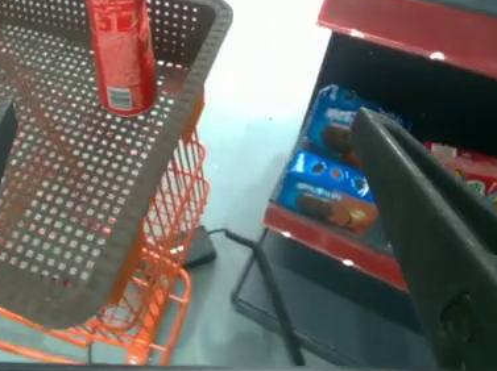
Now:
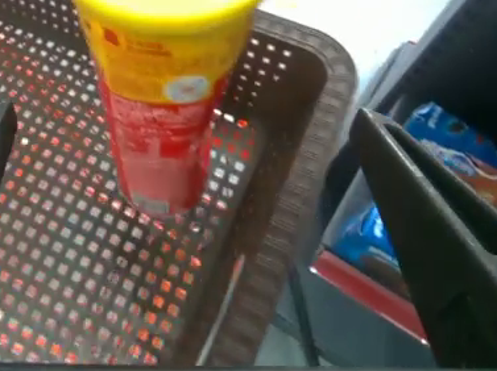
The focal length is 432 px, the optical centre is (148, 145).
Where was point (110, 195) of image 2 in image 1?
[95, 115]
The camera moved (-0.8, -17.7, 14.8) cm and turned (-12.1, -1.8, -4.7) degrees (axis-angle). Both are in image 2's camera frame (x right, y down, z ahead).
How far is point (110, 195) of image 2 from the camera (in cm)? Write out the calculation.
Match in image 1: (95, 115)
Lens distortion: small
Corrected for the turn = (95, 115) rotated by (12.1, 1.8, 4.7) degrees = (114, 17)
Shift in y = 17 − 195 = -178 px
Pixels from centre = 17 − 145 = -128 px
Depth = (focal length × move down − pixels from centre × move ahead) ÷ shift = (432 × (-17.7) − (-128) × 14.8) ÷ (-178) = (-7646.4 − (-1894.4)) ÷ (-178) = -5752 ÷ (-178) = 32.3 cm
